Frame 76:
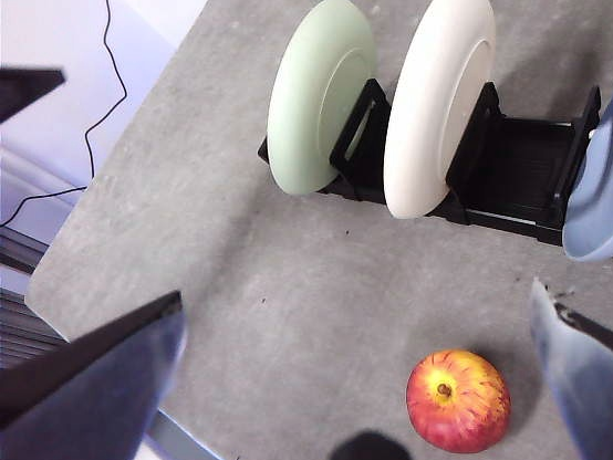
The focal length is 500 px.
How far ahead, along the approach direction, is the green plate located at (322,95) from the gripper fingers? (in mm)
approximately 337 millimeters
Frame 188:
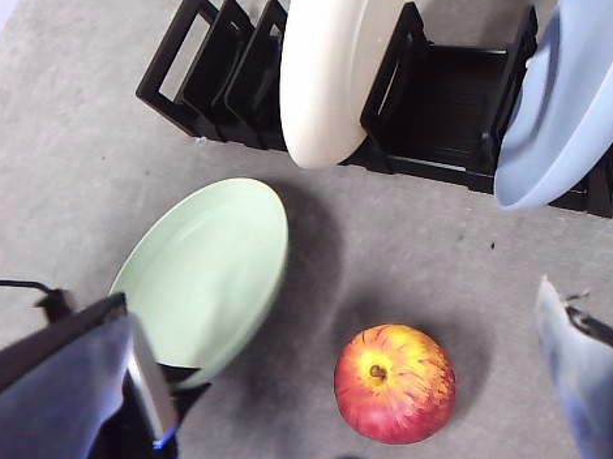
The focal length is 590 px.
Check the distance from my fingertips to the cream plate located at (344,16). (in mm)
approximately 239 millimeters
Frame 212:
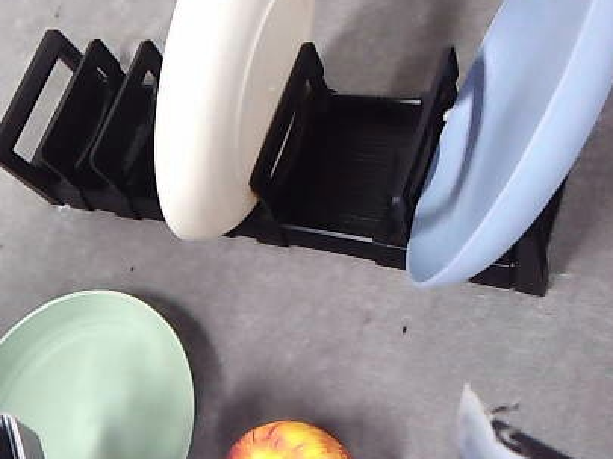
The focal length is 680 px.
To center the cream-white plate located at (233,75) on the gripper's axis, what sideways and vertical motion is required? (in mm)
right: 3 millimeters, up: 50 millimeters
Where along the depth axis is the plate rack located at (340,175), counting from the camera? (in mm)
approximately 473 millimeters
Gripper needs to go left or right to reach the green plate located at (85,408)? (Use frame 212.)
left
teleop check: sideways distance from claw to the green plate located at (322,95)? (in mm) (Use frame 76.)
left: 35 millimeters
